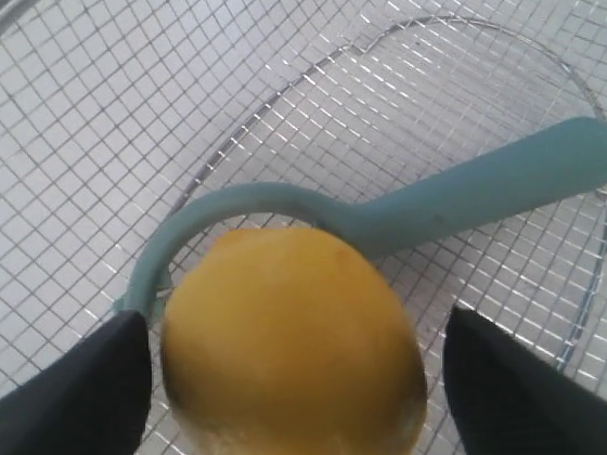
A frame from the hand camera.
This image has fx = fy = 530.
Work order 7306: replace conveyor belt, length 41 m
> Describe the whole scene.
A rounded yellow-orange object sits in the foreground, between two dark, blurry gripper fingers at the bottom edge. Behind it is a blue-green tool with a curved end and a thick handle, resting on metal wire mesh.
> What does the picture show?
It shows a gripper's view of a rounded yellow-orange object in front of a blue-green handled tool on wire mesh.
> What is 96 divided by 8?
It's 12
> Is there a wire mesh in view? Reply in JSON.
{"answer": "yes"}
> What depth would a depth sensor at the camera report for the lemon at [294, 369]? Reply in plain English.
Approximately 9.3 centimeters.
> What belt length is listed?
The listed belt length is 41 m.
